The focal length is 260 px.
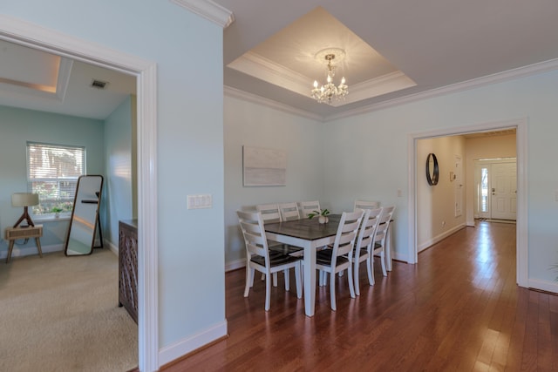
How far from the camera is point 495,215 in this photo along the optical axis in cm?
832

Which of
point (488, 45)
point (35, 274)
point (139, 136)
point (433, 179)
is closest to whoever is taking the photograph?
point (139, 136)

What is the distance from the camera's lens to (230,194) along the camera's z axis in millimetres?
3725

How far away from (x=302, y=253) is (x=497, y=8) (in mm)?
2896

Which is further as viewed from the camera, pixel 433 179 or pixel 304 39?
pixel 433 179

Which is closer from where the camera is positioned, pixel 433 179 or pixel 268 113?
pixel 268 113

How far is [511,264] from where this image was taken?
387 cm

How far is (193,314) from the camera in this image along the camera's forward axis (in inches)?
75.8

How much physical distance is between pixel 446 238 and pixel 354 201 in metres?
2.73

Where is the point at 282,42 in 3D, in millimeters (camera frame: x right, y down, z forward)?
(43, -1568, 2797)

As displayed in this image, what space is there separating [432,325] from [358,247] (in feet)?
3.10

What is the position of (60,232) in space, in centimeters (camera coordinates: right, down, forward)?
(-404, 85, 475)

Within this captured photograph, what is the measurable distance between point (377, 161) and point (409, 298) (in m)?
2.31

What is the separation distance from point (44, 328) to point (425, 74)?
4.75 metres

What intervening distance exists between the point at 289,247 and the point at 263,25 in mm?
2475

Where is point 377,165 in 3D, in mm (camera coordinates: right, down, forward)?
(1698, -344, 4402)

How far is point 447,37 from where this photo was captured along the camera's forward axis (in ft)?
7.77

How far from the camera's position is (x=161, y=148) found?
1743mm

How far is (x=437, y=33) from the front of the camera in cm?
231

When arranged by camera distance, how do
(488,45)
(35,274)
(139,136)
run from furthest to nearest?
(35,274)
(488,45)
(139,136)

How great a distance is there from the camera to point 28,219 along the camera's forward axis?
428 centimetres

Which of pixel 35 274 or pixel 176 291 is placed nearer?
pixel 176 291

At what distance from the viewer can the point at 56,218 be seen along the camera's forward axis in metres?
4.70
